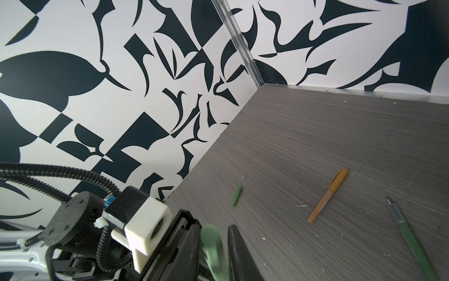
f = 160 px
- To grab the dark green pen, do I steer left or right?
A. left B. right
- B. right
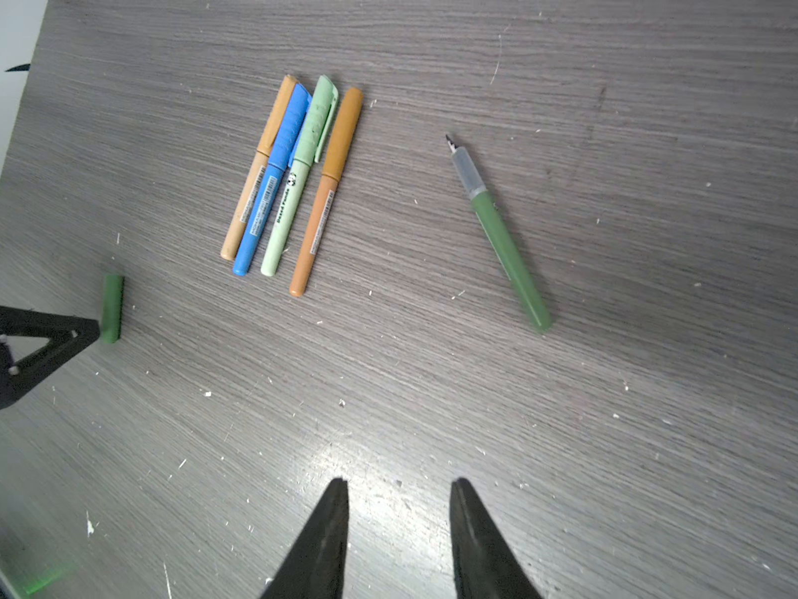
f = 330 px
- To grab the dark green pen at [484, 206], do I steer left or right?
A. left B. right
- B. right
